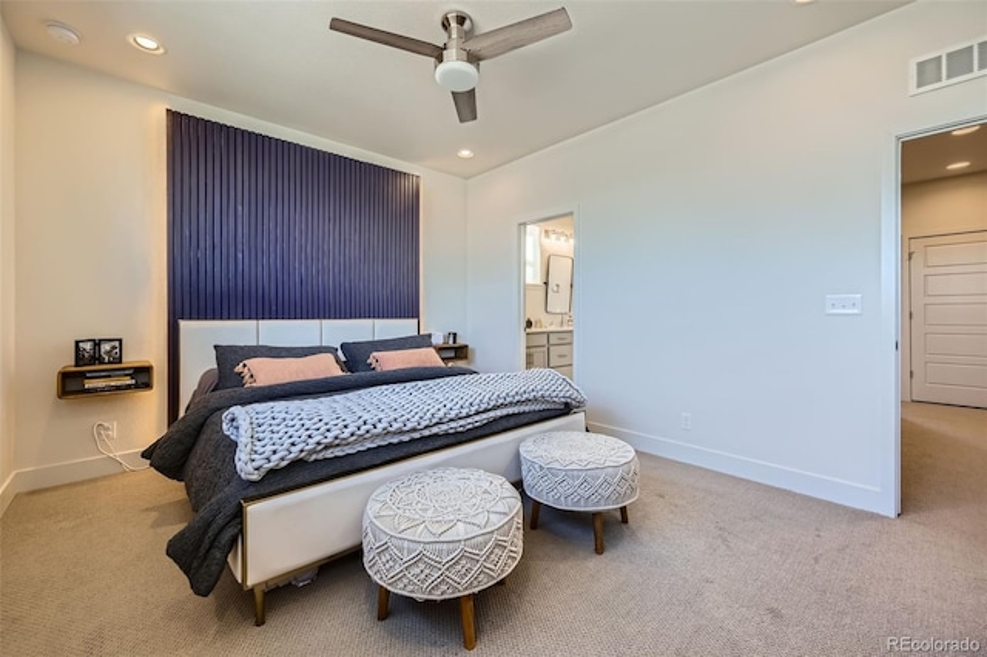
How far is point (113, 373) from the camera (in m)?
2.78
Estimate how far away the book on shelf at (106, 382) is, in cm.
275.2
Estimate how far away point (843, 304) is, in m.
2.44
